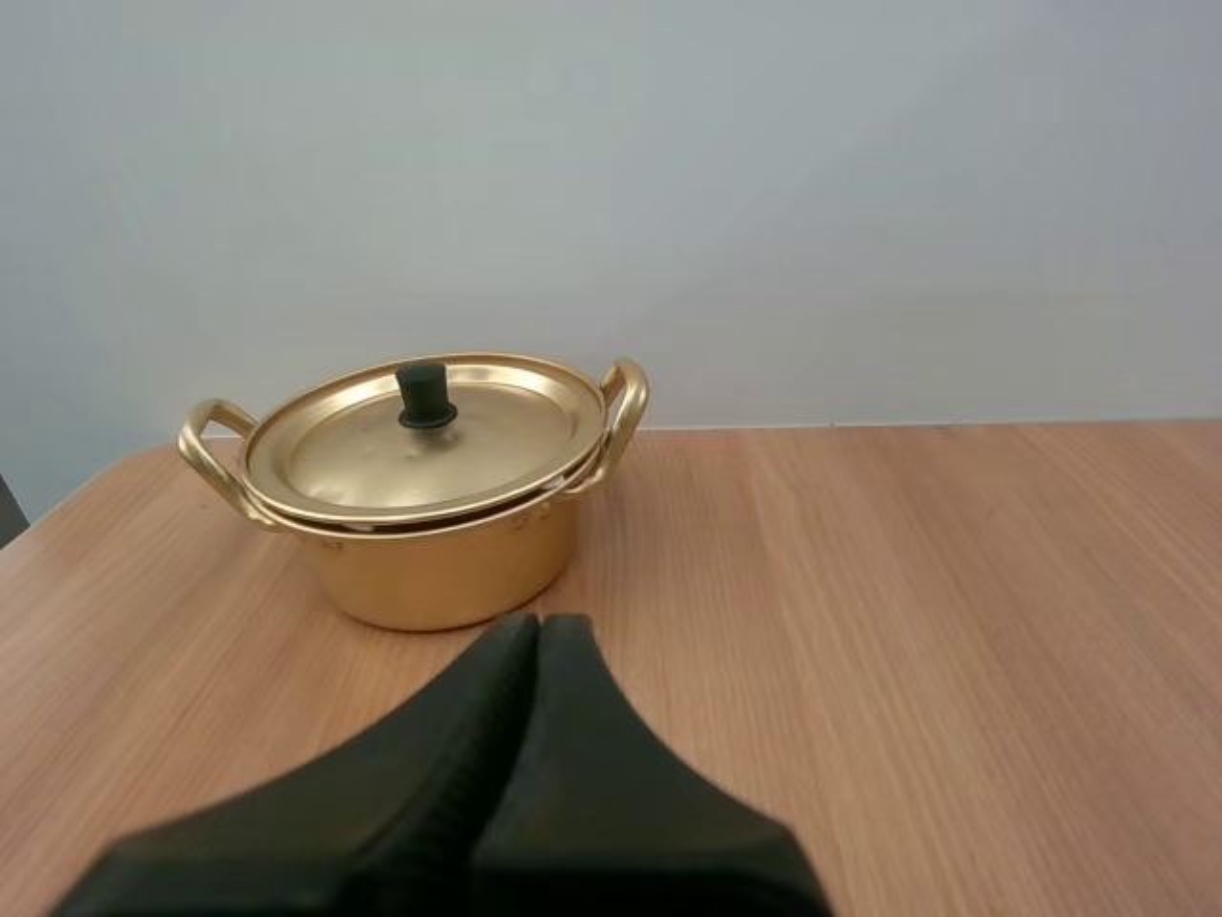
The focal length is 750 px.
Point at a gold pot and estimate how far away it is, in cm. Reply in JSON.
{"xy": [430, 511], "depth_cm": 29.0}
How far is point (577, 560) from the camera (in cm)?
38.1
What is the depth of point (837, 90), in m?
0.40
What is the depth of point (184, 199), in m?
0.43
